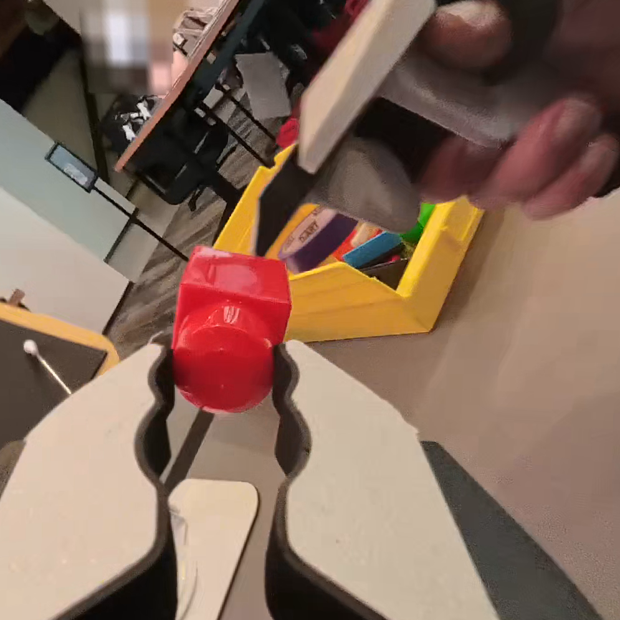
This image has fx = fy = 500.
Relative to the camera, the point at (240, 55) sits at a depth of 3515 millimeters.
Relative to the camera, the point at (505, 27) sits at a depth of 180 millimeters.
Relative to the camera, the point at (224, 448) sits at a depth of 511 millimeters.
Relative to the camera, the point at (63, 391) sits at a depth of 379 millimeters.
